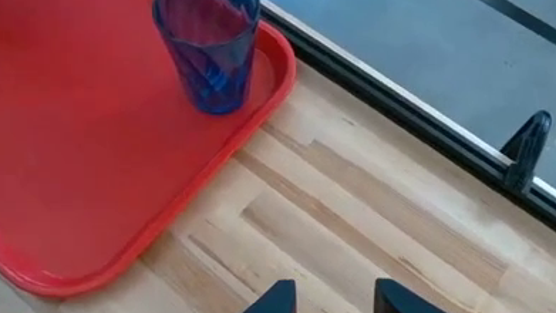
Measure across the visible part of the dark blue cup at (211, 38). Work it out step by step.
True size ≈ 8.4 cm
Opposite edges: (172, 56), (257, 18)
Apparent size = sqrt((257 - 172)^2 + (56 - 18)^2) = 93 px
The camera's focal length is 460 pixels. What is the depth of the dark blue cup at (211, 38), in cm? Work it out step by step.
Distance from the camera = focal length * true size / apparent size = 460 * 8.4 / 93 = 41.5 cm
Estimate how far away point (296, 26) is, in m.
0.517
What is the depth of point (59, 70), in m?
0.486
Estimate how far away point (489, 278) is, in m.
0.434
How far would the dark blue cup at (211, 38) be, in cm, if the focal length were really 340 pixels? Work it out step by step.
Distance from the camera = focal length * true size / apparent size = 340 * 8.4 / 93 = 30.7 cm
